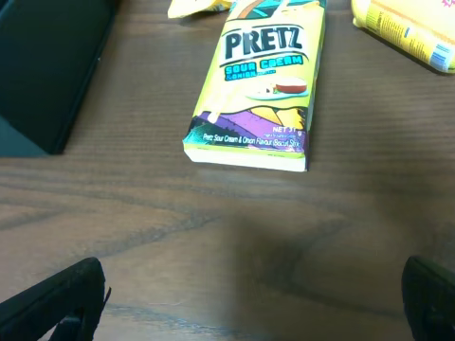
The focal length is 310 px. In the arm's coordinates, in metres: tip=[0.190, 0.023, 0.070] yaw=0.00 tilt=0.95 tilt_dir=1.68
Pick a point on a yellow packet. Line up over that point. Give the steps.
Yellow packet: at (444, 29)
Going straight down, the gripper lands at: (271, 307)
Gap right in the image ≈ 0.118 m
Gap up in the image ≈ 0.158 m
Image right, in the arm's axes = (cos(yaw), sin(yaw)) = (cos(0.00), sin(0.00)) = (1.000, 0.000)
Image up, in the arm's axes = (-sin(yaw), cos(yaw)) = (0.000, 1.000)
Move = gap right × image right + gap up × image up = 0.118 × (1.000, 0.000) + 0.158 × (0.000, 1.000) = (0.118, 0.158) m
New position = tip + move = (0.190, 0.023) + (0.118, 0.158) = (0.308, 0.181) m
Distance to move = √(0.118² + 0.158²) = 0.197 m
Already lined up (within 0.02 m)? 0.197 ≥ 0.02, so no
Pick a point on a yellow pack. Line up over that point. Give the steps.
Yellow pack: at (252, 117)
Going straight down, the gripper lands at: (271, 307)
Gap right in the image ≈ -0.006 m
Gap up in the image ≈ 0.104 m
Image right, in the arm's axes = (cos(yaw), sin(yaw)) = (cos(0.00), sin(0.00)) = (1.000, 0.000)
Image up, in the arm's axes = (-sin(yaw), cos(yaw)) = (0.000, 1.000)
Move = gap right × image right + gap up × image up = -0.006 × (1.000, 0.000) + 0.104 × (0.000, 1.000) = (-0.006, 0.104) m
New position = tip + move = (0.190, 0.023) + (-0.006, 0.104) = (0.184, 0.127) m
Distance to move = √((-0.006)² + 0.104²) = 0.104 m
Already lined up (within 0.02 m)? 0.104 ≥ 0.02, so no
